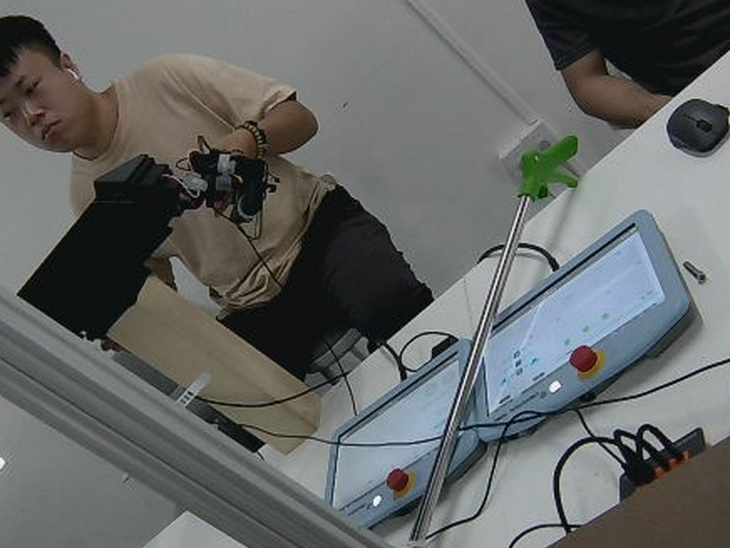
Of the surface at x=84, y=218 and the surface at x=727, y=170, the camera is farther from the surface at x=84, y=218.
The depth of the surface at x=22, y=118 is 4.7 ft.
The distance between the lens and the surface at x=99, y=268 is 4.0 ft.
The distance from the camera to the surface at x=334, y=69 is 7.7 ft.
